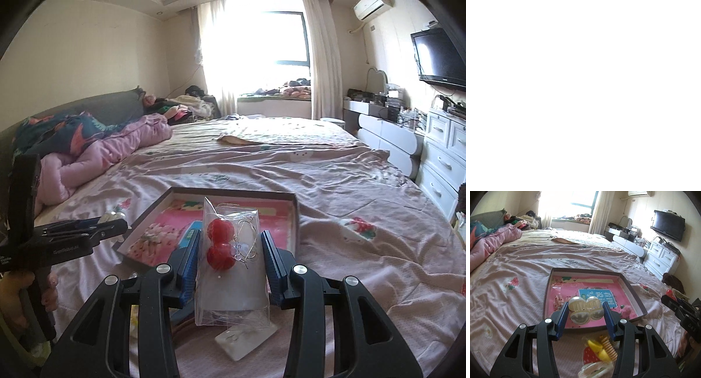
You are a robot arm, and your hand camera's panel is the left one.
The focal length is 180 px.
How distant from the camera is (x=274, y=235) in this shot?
0.309m

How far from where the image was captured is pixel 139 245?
0.284m

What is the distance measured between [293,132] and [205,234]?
3.505ft

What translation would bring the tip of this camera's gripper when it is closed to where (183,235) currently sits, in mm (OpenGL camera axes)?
(-92, -49, -197)

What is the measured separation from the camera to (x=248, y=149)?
28.21 inches

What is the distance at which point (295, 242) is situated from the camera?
0.263 meters

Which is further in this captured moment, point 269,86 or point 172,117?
point 269,86

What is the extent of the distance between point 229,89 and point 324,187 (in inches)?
103.51

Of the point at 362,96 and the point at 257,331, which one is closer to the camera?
the point at 257,331

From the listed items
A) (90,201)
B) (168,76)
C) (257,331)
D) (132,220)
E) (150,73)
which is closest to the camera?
(257,331)

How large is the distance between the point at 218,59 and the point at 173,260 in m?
3.061

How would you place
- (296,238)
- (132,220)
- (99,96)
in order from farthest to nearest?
1. (99,96)
2. (132,220)
3. (296,238)

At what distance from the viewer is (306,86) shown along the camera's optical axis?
2.266m

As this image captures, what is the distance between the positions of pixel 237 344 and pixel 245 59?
349.7 centimetres

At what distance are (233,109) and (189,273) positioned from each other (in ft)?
9.416

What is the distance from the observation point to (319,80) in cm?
202.9

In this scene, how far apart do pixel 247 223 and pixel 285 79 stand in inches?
130.46

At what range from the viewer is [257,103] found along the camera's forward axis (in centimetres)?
259.8

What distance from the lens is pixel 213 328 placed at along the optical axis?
16.9 centimetres

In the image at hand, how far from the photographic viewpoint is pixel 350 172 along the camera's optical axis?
467 millimetres

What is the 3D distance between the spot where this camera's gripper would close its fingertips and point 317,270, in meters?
0.178

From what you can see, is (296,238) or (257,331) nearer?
(257,331)

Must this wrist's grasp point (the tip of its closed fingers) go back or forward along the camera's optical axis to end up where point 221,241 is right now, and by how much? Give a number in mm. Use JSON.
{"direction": "back", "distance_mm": 27}

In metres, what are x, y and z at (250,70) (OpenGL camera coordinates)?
(0.335, 2.142, -2.638)

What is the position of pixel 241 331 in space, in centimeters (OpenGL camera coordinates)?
(1.1, -16.0, -15.7)

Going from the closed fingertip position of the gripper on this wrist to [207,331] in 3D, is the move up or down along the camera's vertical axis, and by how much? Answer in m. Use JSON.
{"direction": "down", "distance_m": 0.134}

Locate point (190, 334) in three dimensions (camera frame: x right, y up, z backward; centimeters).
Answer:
(-4.8, -17.1, -15.9)
